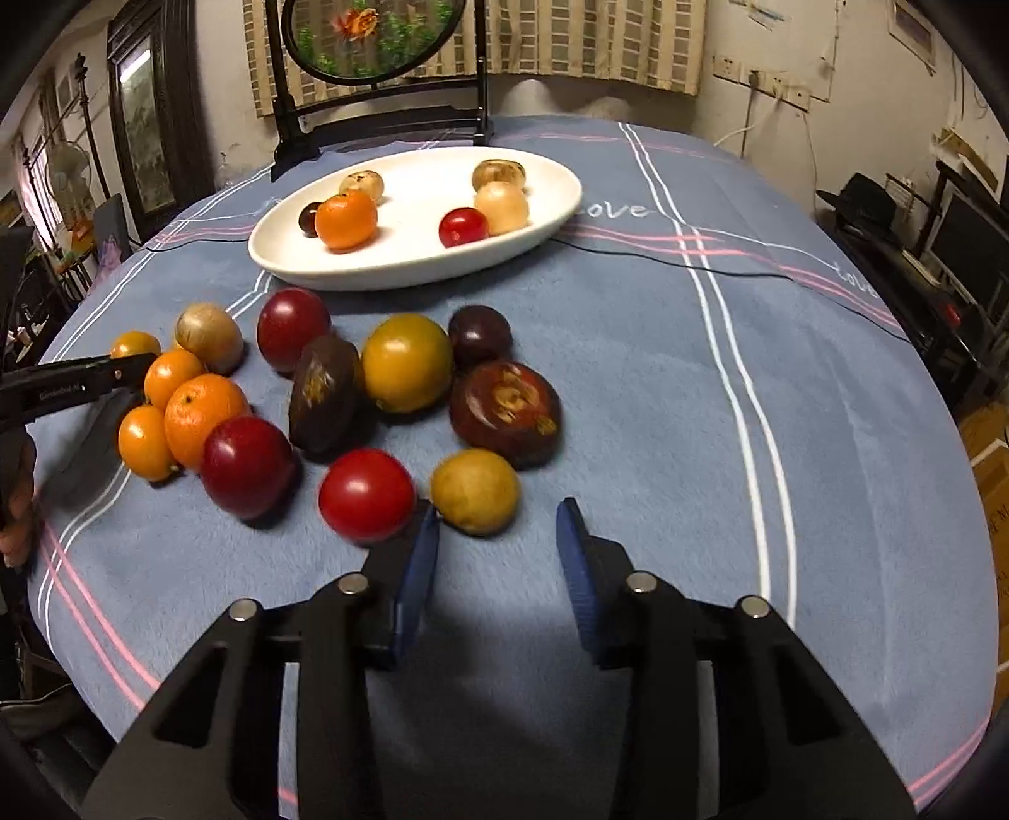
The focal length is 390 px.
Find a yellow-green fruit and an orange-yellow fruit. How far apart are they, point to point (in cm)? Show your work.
Yellow-green fruit: pixel (474, 488), depth: about 11.2 cm
Orange-yellow fruit: pixel (208, 400), depth: about 12.9 cm
Difference in the image plane: about 11.8 cm
Depth difference = 12.9 - 11.2 = 1.7 cm
Distance = sqrt(difference in the image plane^2 + depth difference^2) = sqrt(11.8^2 + 1.7^2) = 11.9 cm
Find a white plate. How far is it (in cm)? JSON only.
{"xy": [425, 183], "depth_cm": 31.8}
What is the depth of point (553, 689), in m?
0.09
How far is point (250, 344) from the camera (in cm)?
19.4
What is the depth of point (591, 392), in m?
0.16
